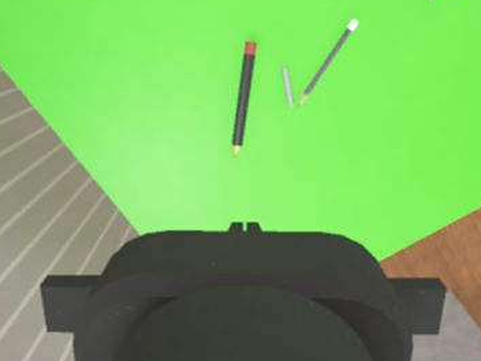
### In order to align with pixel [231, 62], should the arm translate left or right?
Left!

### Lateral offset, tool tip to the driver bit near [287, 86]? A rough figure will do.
5 centimeters right, more or less.

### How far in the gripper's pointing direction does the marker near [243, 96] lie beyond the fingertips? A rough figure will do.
The marker near [243, 96] is 29 centimeters ahead.

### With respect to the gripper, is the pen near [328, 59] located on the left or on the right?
Confirmed: right.

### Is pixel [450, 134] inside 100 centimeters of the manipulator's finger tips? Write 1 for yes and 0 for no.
1

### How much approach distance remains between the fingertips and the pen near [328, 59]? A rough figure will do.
30 centimeters from the fingertips.

